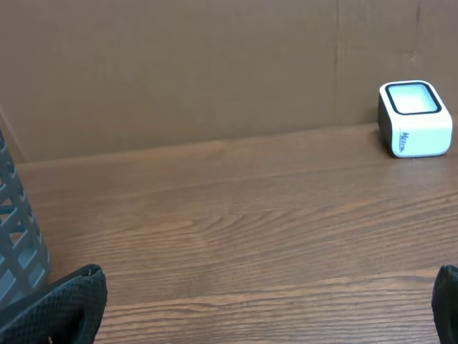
<question>Tell me the sideways offset of the grey gridded bin at (3, 254) relative to the end effector.</question>
<answer>0.204 meters left</answer>
<question>Along the gripper's forward direction, how far do the fingertips have left to the grey gridded bin at (3, 254)?</question>
<answer>0.117 meters</answer>
